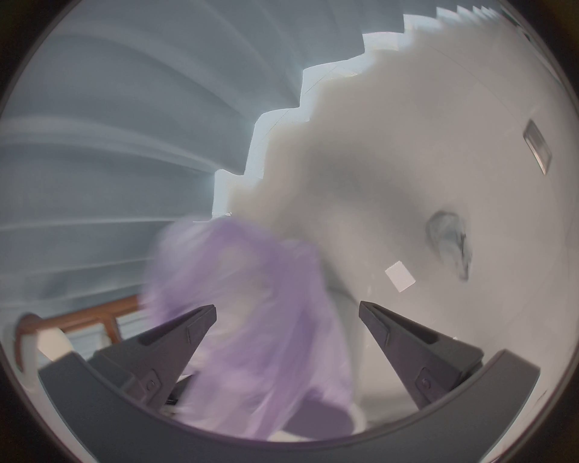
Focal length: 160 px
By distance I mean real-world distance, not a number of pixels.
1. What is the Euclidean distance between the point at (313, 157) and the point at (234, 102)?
Around 21.2cm.
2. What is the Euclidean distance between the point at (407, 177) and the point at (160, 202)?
Around 53.2cm.
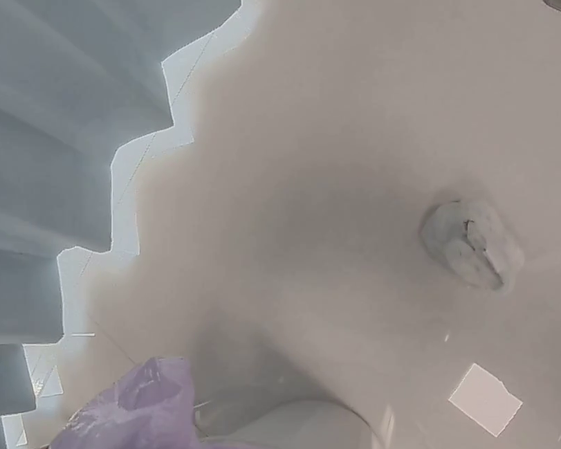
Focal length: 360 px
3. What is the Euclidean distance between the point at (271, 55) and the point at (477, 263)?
Around 38.4cm.
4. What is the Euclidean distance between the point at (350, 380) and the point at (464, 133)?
Around 31.7cm.
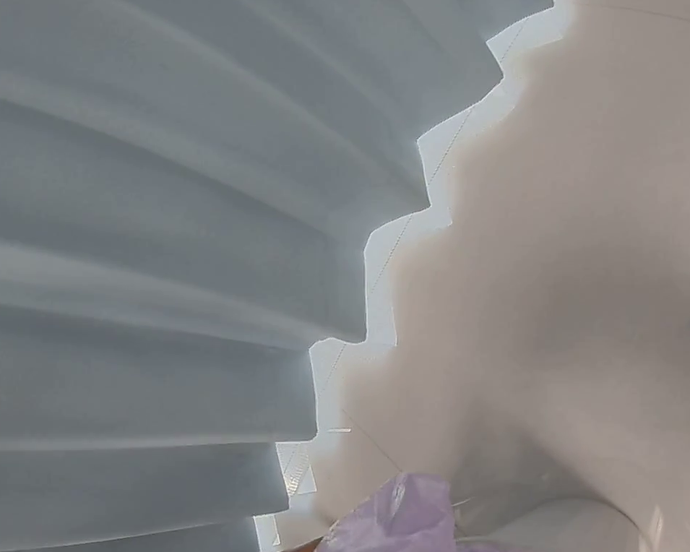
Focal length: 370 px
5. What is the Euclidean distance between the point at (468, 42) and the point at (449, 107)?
Around 9.9cm.
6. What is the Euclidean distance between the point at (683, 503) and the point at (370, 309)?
Around 50.2cm.
